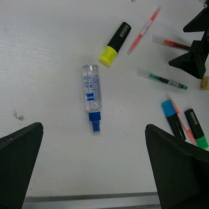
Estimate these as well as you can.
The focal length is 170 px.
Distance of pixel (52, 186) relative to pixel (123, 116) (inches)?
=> 7.7
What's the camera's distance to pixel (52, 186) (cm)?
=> 30.7
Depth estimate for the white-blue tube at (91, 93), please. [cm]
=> 31.5
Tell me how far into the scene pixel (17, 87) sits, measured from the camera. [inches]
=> 11.7
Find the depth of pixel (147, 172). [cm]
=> 37.7
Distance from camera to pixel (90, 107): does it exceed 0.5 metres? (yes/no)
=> No
